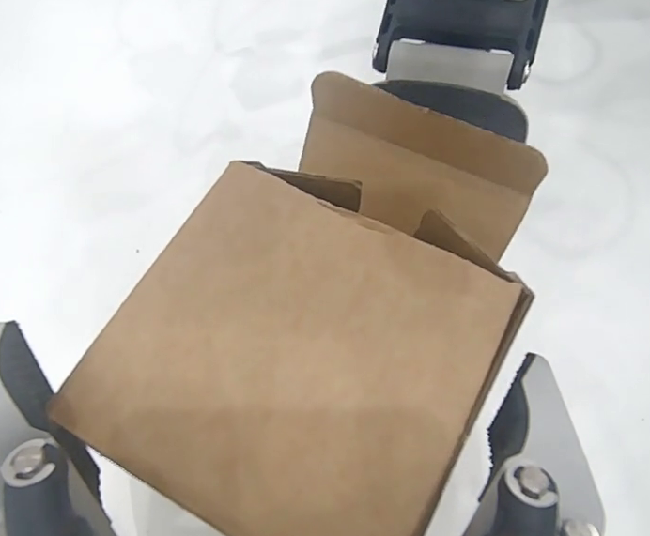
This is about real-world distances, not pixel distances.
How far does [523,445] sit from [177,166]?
20.4cm

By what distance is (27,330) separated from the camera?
0.183m

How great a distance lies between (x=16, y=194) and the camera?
222mm

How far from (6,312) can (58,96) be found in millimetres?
140

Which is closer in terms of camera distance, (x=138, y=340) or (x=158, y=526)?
(x=138, y=340)

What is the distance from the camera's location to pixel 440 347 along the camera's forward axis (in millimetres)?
100

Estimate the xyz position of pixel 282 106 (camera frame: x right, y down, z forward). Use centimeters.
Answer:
(-2.4, -8.7, 25.7)

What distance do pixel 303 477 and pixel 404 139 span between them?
0.323ft

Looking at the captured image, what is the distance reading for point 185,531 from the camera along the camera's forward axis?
0.142 m

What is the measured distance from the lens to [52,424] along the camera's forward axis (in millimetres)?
86

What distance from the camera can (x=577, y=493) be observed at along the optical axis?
8.3cm

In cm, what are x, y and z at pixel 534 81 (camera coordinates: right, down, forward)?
(11.8, -10.5, 27.5)

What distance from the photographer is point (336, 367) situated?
0.096 metres

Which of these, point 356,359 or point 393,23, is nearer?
point 356,359

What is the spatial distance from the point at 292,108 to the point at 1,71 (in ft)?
0.607

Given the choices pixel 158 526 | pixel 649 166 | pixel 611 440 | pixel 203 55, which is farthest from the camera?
pixel 203 55

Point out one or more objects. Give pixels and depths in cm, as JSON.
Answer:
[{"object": "brown carton", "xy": [320, 323], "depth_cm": 10.0}]

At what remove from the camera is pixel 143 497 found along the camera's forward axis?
0.148 m
